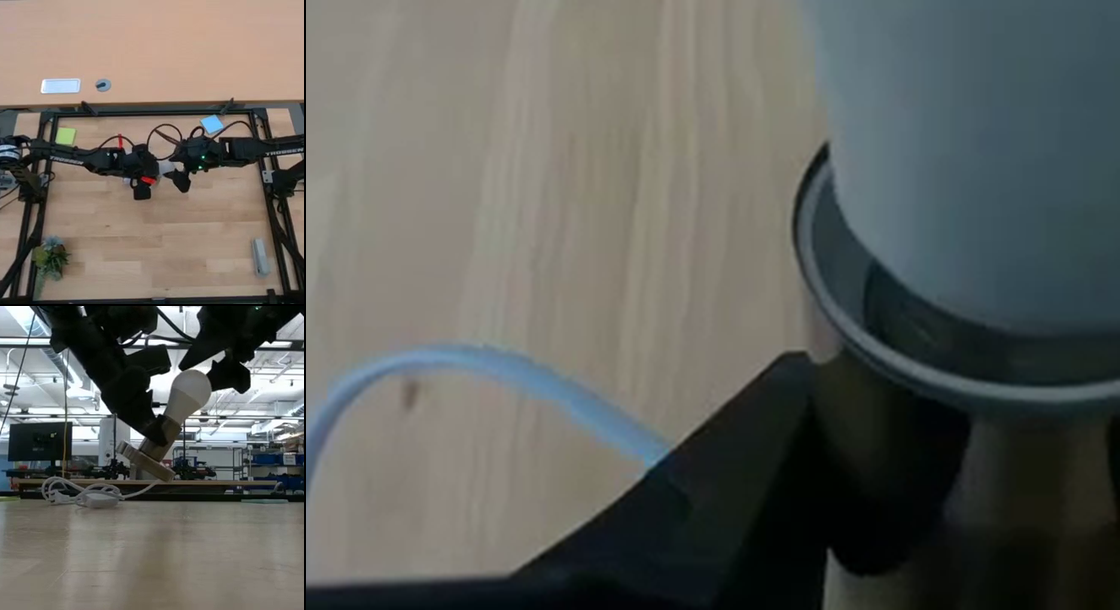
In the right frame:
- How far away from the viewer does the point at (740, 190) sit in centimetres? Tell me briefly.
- Somewhere near 22.9 cm.
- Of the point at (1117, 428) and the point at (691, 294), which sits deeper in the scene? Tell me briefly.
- the point at (691, 294)
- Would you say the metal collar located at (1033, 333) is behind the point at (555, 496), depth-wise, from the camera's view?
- nope
